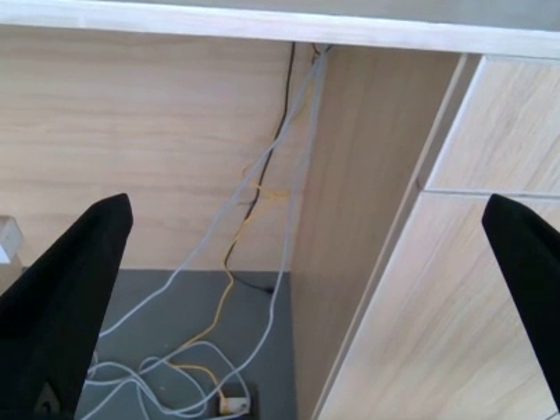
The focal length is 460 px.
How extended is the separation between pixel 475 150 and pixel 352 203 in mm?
262

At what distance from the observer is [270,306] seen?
1.192 metres

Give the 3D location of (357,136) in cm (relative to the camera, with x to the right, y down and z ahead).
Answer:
(10.0, -9.2, 59.7)

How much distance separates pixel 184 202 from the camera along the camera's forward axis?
3.532 ft

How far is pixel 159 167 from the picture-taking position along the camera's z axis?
100.3cm

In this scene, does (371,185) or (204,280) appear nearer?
(371,185)

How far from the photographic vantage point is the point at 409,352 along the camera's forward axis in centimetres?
61.9

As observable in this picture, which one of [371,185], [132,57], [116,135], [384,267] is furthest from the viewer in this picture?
[116,135]

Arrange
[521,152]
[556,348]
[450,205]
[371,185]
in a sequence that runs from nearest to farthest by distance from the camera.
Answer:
[556,348] → [521,152] → [450,205] → [371,185]

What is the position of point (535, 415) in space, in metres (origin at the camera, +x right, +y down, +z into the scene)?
(0.451, 0.362, 0.806)

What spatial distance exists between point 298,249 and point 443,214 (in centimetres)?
70.5

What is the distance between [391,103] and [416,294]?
0.207 metres

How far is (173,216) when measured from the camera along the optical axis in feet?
3.631

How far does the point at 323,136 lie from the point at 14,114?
597 mm

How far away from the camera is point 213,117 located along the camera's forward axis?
35.98 inches

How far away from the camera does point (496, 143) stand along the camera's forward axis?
0.359 m

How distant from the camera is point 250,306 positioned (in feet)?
3.911

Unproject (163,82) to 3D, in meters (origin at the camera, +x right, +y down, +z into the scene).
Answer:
(-0.213, -0.232, 0.861)

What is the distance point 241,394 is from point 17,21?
941 millimetres

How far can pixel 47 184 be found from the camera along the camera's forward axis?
102.7 centimetres

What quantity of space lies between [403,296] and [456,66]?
271mm

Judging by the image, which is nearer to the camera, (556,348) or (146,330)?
(556,348)

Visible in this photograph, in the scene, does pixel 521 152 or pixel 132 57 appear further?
pixel 132 57
